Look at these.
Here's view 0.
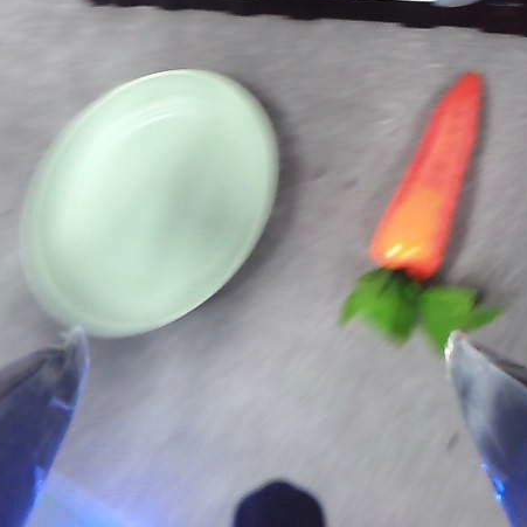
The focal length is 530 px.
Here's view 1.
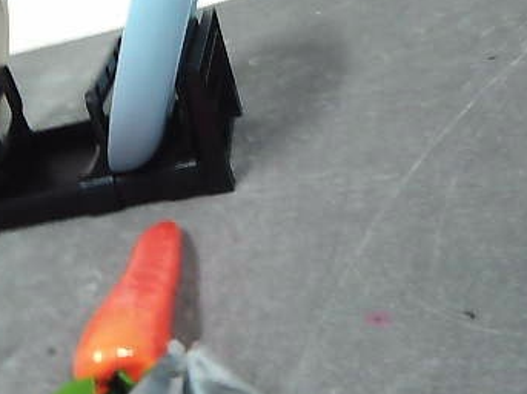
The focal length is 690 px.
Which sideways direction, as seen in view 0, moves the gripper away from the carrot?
left
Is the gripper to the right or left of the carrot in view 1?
right
